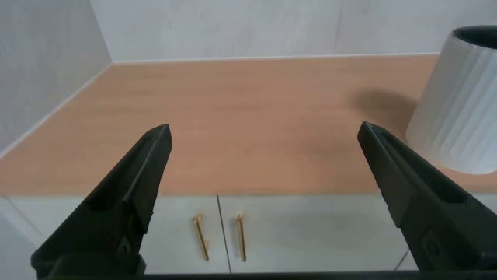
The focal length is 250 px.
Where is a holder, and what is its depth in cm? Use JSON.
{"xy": [458, 109], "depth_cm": 38.1}
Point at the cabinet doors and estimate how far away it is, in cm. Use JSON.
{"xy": [200, 238], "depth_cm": 48.6}
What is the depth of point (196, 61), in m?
0.891
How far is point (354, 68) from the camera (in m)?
0.808
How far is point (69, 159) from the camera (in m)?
0.475
